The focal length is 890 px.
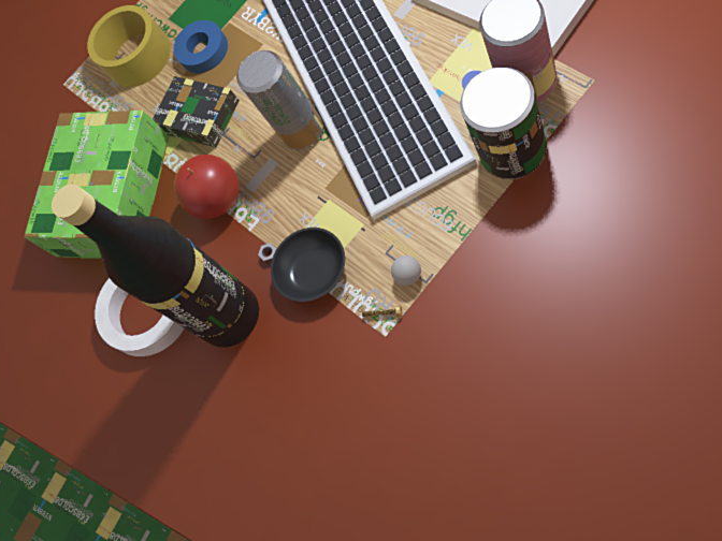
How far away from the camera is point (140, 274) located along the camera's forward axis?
2.662 ft

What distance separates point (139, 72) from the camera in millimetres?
1149

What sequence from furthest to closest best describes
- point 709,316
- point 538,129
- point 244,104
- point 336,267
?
1. point 244,104
2. point 336,267
3. point 538,129
4. point 709,316

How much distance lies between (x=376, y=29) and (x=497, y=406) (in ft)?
1.572

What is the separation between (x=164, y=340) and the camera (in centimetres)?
100.0

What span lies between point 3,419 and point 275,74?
1.683 feet

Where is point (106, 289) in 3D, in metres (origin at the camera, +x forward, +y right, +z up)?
(1.038, -0.295, -0.022)

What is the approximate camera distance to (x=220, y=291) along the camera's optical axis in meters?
0.908

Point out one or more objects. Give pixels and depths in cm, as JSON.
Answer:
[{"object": "box", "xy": [196, 111], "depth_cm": 108.8}, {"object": "can", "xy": [520, 42], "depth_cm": 87.3}]

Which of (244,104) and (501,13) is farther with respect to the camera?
(244,104)

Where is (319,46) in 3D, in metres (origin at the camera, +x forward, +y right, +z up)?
(1.080, -0.050, 0.272)

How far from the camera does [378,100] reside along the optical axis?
1025mm

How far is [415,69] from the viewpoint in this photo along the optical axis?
3.375 feet

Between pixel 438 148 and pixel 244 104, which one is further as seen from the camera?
pixel 244 104

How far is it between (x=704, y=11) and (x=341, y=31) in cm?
41.7

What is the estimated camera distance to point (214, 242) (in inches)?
41.15

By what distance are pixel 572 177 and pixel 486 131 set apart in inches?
5.08

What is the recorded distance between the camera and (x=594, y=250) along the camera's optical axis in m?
0.897
